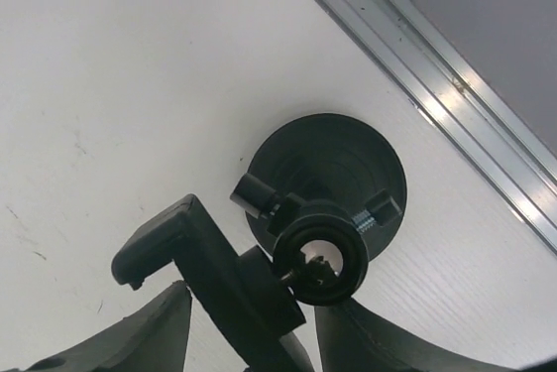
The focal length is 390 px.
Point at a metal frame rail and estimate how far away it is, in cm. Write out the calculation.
Position in the image: (452, 108)
Opposite edges: (444, 132), (490, 88)
Apparent span = sqrt((490 - 444)^2 + (132 - 88)^2) = 64 px
Physical span ≈ 3.9 cm
Depth = focal length * physical span / apparent span = 390 * 3.9 / 64 = 23.8 cm
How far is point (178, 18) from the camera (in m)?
0.272
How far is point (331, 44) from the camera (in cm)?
25.8
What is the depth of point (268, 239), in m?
0.287
